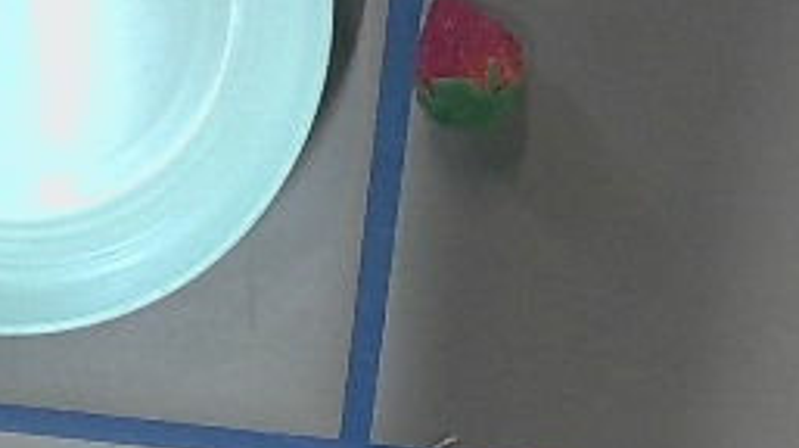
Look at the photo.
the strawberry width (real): 2.9 cm
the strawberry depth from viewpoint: 39.9 cm
